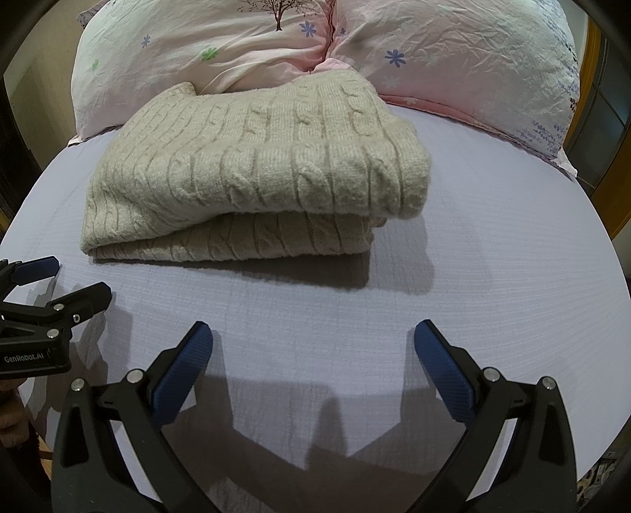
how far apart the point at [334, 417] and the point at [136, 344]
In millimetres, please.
Around 115 millimetres.
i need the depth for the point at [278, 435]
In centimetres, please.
Around 8.6 centimetres.
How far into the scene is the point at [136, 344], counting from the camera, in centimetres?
Around 10.5 centimetres.
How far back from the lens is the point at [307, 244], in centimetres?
Around 11.6 centimetres.
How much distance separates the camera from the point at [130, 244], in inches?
Around 5.1 inches.
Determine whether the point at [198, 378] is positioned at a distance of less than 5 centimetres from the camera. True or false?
False.
